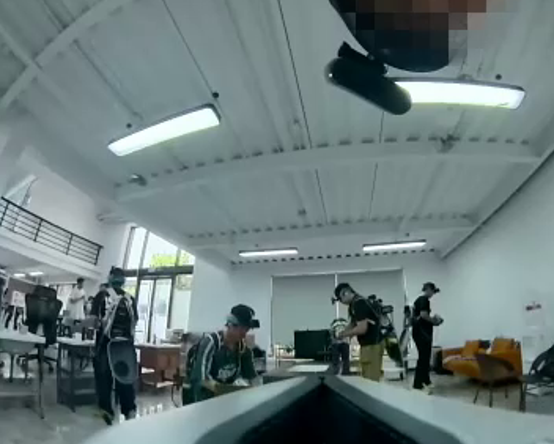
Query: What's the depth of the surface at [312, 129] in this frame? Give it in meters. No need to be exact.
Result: 2.25 meters
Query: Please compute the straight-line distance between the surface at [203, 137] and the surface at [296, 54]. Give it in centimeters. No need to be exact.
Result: 124 centimeters
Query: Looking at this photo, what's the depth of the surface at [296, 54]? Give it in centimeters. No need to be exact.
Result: 160 centimeters
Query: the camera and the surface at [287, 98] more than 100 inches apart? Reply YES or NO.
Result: NO
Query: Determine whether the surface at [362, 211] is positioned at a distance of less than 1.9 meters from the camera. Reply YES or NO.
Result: NO
